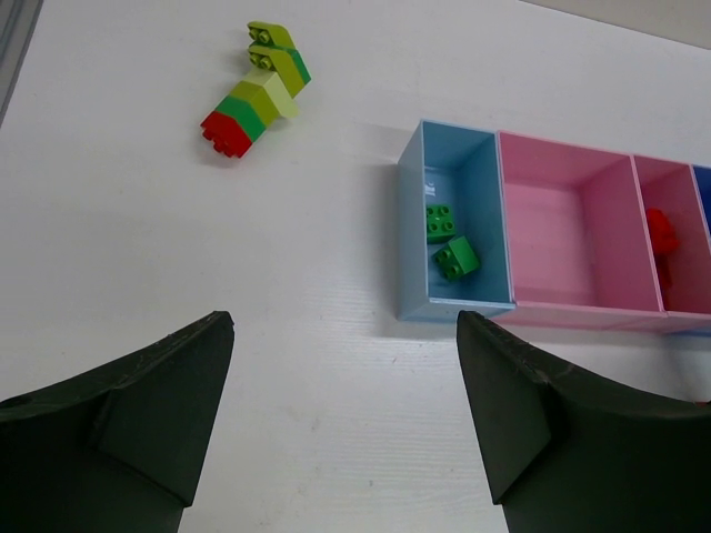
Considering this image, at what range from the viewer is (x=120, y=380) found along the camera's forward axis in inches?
3.44

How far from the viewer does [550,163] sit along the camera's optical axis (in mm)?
443

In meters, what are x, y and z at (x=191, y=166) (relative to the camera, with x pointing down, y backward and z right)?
(-0.097, -0.392, -0.151)

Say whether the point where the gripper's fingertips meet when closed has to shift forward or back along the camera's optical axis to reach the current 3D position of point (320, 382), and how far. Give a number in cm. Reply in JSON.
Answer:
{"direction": "forward", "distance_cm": 21.2}

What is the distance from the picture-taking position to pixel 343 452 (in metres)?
0.350

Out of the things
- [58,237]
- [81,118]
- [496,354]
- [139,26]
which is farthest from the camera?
[139,26]

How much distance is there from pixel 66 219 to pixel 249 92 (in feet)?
0.608

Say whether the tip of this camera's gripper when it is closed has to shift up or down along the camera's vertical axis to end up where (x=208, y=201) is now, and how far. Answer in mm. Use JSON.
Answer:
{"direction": "up", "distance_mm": 79}

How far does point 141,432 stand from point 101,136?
37.7 centimetres

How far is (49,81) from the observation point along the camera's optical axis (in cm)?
38.4

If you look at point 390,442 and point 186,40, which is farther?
point 186,40

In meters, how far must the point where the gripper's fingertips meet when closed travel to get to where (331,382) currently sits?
0.228

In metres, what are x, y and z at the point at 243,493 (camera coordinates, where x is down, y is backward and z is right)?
(0.166, -0.324, -0.086)

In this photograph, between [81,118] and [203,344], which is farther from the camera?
[81,118]

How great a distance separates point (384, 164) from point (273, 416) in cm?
26.2

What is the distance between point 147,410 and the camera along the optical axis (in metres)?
0.091

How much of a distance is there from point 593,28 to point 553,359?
26.18 inches

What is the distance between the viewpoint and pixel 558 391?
0.078 meters

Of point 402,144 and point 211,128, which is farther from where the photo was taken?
point 402,144

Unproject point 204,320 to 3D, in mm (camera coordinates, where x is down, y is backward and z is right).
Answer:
(15, -135, -48)

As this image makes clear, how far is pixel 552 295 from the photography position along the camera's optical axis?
1.439 ft

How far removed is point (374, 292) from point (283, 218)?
4.23 inches

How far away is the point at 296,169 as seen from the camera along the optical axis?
41.6cm

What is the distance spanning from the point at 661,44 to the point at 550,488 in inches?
29.86

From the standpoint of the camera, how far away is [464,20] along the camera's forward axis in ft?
1.745

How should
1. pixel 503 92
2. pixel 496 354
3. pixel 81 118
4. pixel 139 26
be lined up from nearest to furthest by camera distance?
1. pixel 496 354
2. pixel 81 118
3. pixel 139 26
4. pixel 503 92

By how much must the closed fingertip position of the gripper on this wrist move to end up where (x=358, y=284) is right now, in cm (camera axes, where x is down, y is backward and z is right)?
(-0.5, -24.6, 0.5)
